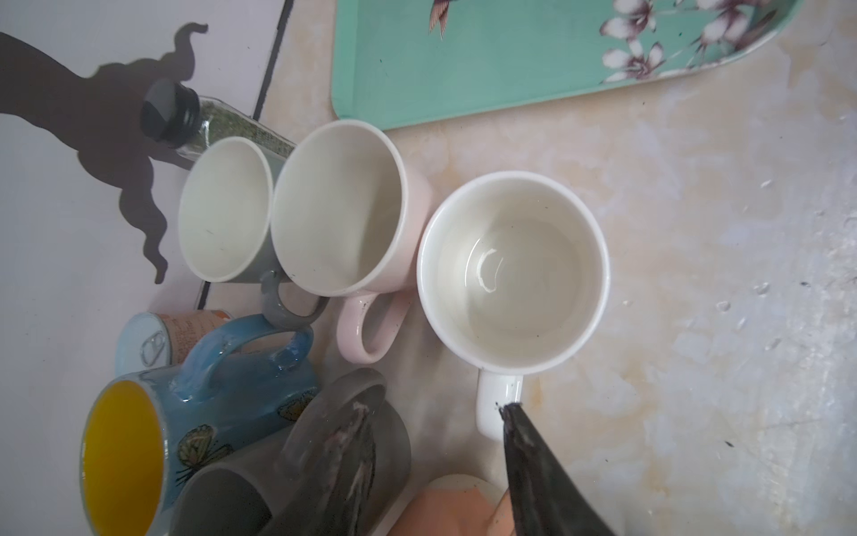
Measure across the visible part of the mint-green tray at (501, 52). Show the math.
Actual size ≈ 27.9 cm
Opposite edges: (333, 64), (721, 64)
Size in the image = 721 - 333 = 388 px
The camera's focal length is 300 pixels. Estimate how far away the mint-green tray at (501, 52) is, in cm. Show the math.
Depth = focal length * actual size / size in the image = 300 * 27.9 / 388 = 21.6 cm
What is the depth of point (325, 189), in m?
0.17
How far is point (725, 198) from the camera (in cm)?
17.2
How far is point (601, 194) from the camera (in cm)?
19.5
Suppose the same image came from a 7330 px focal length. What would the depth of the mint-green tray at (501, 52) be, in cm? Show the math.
Depth = focal length * actual size / size in the image = 7330 * 27.9 / 388 = 527.1 cm
